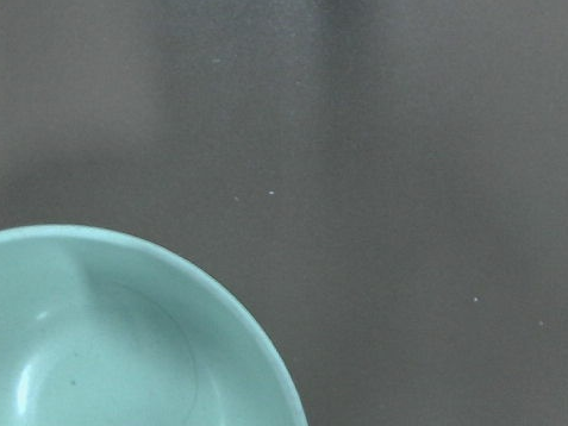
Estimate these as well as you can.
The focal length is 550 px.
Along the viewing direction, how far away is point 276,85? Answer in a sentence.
The depth of point 276,85 is 20.2 centimeters.
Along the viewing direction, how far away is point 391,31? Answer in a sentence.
The depth of point 391,31 is 20.2 centimeters.
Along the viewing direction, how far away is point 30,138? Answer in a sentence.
The depth of point 30,138 is 20.2 centimeters.
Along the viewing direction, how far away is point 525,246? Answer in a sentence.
The depth of point 525,246 is 20.1 centimeters.
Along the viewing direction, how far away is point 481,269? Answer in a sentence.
The depth of point 481,269 is 20.1 centimeters.
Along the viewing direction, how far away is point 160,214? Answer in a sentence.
The depth of point 160,214 is 20.1 centimeters.
